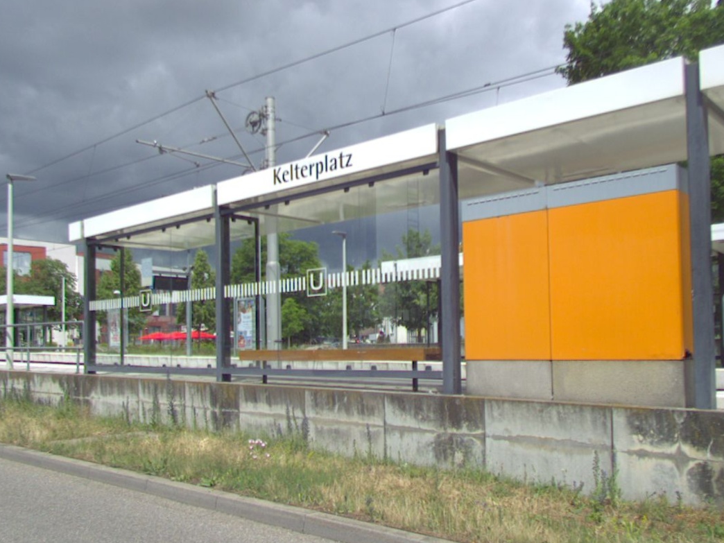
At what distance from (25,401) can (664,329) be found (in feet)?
36.1

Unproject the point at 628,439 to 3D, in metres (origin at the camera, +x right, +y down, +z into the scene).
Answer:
(2.15, 1.32, 5.64)

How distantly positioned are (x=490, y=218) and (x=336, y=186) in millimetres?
2061

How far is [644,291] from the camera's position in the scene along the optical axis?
5859 mm

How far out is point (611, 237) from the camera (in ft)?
20.0

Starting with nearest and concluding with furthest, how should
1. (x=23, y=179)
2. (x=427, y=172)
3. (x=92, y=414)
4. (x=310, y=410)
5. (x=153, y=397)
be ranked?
(x=427, y=172), (x=310, y=410), (x=153, y=397), (x=92, y=414), (x=23, y=179)

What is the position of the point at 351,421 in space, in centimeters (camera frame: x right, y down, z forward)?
(-12, 162, 758)

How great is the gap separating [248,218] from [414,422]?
423cm

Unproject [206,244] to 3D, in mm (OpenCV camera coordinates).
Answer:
(-2903, -486, 12774)

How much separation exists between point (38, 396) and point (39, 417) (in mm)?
1090

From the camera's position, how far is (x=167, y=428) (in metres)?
9.72

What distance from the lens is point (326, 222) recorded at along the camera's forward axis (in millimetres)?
10734

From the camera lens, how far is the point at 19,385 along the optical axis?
13.0m

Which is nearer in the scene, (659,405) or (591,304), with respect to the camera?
(659,405)

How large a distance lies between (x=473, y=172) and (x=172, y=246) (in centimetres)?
680

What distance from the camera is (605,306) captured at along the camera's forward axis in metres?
6.06

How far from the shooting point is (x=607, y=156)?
7.46m

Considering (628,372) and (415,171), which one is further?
(415,171)

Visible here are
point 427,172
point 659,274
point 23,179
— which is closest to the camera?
point 659,274

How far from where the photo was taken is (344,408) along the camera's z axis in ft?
25.0

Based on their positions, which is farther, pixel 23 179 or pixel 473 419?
pixel 23 179

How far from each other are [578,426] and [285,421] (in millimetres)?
3563

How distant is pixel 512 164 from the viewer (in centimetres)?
770
